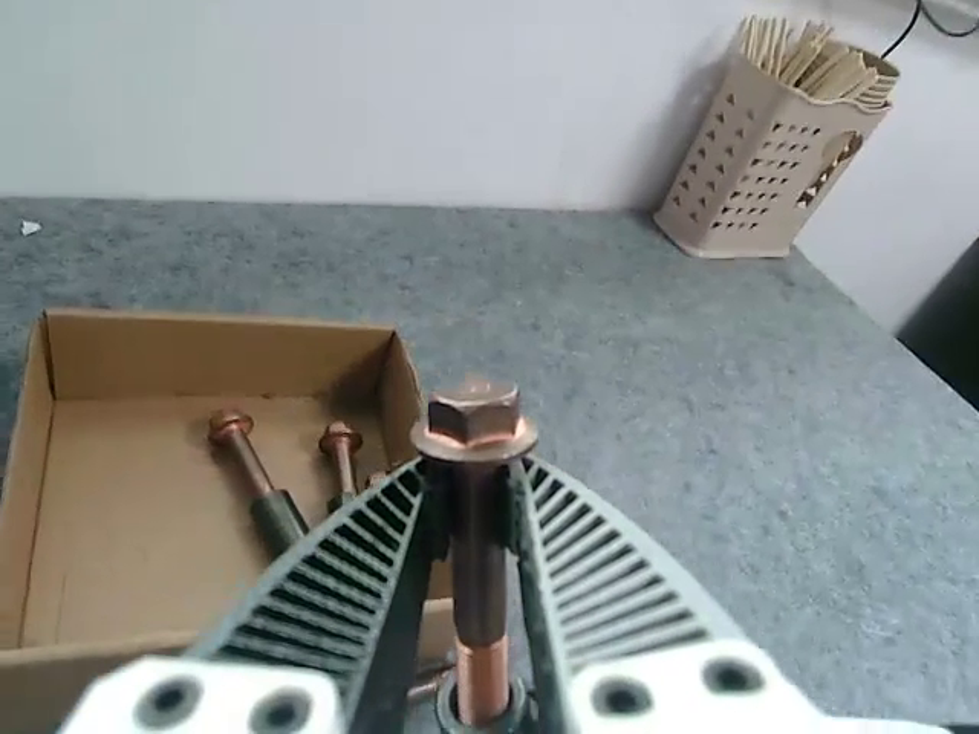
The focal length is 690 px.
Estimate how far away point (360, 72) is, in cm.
42.4
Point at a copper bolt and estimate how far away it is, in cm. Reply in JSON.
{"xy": [230, 427], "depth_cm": 31.1}
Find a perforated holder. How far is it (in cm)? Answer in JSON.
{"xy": [770, 152], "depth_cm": 50.1}
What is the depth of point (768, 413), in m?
0.477
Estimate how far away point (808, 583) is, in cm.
37.5
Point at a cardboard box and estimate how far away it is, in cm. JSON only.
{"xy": [130, 546], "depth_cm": 27.0}
